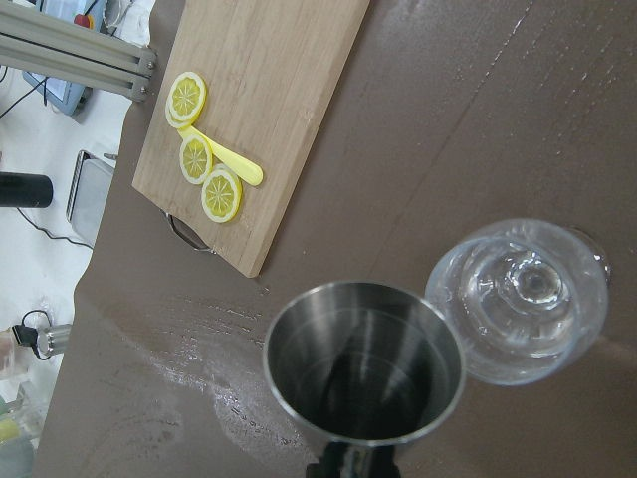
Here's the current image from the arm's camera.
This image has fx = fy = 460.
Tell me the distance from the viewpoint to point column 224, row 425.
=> Approximately 56.3cm.
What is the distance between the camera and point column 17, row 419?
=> Approximately 95.3cm.
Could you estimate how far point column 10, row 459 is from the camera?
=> Approximately 89.2cm.
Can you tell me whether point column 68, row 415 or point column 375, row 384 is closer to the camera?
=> Point column 375, row 384.
